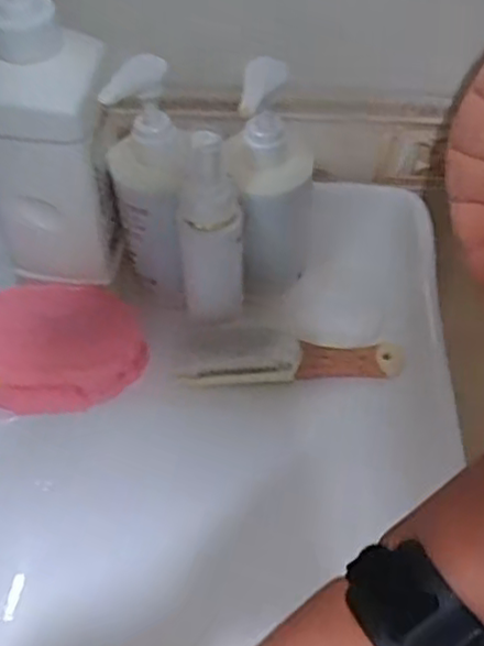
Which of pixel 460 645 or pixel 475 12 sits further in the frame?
pixel 475 12

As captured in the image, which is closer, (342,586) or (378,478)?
(342,586)

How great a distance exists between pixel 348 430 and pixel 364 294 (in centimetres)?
10.7

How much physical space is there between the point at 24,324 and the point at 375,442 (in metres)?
0.265

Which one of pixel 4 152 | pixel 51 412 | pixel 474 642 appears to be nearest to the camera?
pixel 474 642

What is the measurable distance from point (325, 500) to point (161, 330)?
176 millimetres

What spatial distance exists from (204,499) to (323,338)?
153 mm

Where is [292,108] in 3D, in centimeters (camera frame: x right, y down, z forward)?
(4.0, -17.1, 57.5)

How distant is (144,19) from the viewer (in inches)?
24.98

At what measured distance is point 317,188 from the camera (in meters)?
0.600

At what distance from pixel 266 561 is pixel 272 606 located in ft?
0.110

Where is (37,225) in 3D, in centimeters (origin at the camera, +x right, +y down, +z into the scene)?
(-14.2, -6.8, 51.1)

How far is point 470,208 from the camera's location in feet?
1.888

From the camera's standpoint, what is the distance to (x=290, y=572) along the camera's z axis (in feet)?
1.818

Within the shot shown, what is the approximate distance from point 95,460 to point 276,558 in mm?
154

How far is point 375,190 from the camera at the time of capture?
2.032 feet

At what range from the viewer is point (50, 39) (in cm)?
43.5

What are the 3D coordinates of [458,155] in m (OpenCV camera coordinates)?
(0.170, -0.131, 0.564)

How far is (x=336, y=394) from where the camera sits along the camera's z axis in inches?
21.11

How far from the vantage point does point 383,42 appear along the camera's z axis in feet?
1.750

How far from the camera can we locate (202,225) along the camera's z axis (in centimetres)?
48.1

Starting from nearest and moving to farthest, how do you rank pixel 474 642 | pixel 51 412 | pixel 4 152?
pixel 474 642 → pixel 4 152 → pixel 51 412

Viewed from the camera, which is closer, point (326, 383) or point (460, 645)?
point (460, 645)
